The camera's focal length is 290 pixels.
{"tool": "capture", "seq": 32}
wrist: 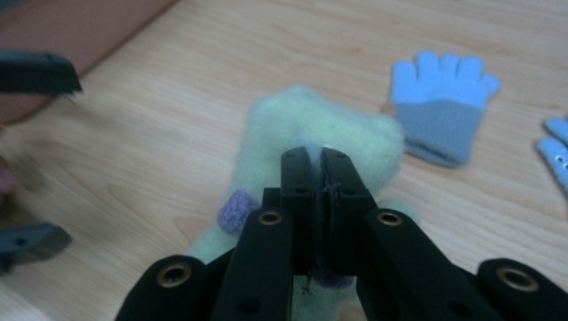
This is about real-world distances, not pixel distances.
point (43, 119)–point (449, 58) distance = 36 cm.
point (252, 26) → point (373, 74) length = 14 cm.
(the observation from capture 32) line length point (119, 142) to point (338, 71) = 20 cm.
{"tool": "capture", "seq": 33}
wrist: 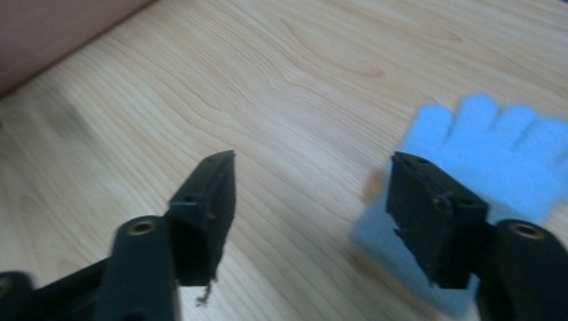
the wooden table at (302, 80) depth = 21 cm.
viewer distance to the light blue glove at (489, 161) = 15 cm.
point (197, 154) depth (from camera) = 19 cm.
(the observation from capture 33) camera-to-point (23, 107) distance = 23 cm.
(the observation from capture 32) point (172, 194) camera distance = 20 cm.
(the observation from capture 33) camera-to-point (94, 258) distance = 16 cm.
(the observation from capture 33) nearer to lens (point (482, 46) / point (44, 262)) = Point (44, 262).
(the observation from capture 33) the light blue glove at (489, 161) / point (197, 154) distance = 17 cm.
